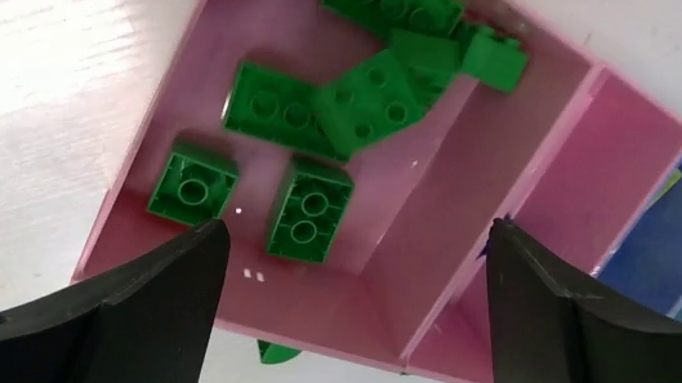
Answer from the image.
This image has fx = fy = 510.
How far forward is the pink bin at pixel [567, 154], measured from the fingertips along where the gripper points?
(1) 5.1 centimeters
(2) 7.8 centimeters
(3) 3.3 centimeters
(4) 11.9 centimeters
(4) 11.9 centimeters
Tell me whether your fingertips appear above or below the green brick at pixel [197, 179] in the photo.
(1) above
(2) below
(2) below
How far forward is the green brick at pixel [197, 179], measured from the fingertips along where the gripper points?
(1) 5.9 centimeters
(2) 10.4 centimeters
(1) 5.9 centimeters
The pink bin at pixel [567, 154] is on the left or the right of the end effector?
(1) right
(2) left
(1) right
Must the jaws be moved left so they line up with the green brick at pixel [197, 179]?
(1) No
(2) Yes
(2) Yes
